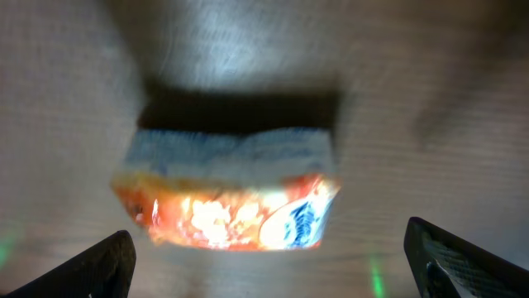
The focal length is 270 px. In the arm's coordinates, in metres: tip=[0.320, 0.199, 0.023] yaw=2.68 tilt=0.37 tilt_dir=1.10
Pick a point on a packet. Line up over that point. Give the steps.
Packet: pixel (228, 193)
Where the gripper would land: (261, 241)
Error right in the image ≈ -0.009 m
Error up in the image ≈ 0.026 m
Image right, in the arm's axes = (cos(yaw), sin(yaw)) = (cos(2.68), sin(2.68)) = (-0.895, 0.445)
Image up, in the arm's axes = (-sin(yaw), cos(yaw)) = (-0.445, -0.895)
Move = error right · image right + error up · image up = -0.009 · (-0.895, 0.445) + 0.026 · (-0.445, -0.895) = (-0.004, -0.027) m
Goal = tip + move = (0.320, 0.199) + (-0.004, -0.027) = (0.316, 0.172) m
Length of the move = √((-0.004)² + (-0.027)²) = 0.027 m
Lined up already (within 0.02 m)? 0.027 ≥ 0.02, so no
